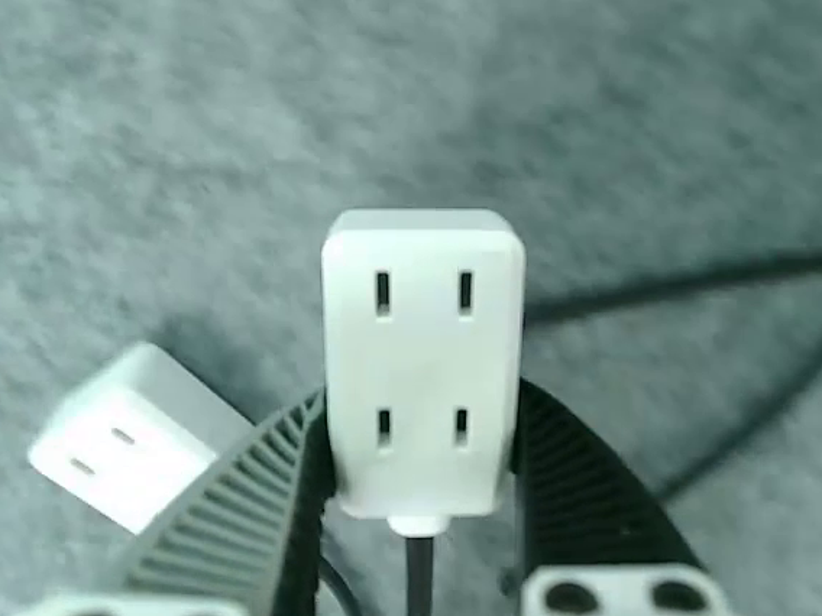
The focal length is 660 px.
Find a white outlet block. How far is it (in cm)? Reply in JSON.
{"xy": [423, 362], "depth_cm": 10.4}
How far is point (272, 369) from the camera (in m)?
0.162
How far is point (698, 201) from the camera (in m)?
0.142
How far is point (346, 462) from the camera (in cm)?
11.0
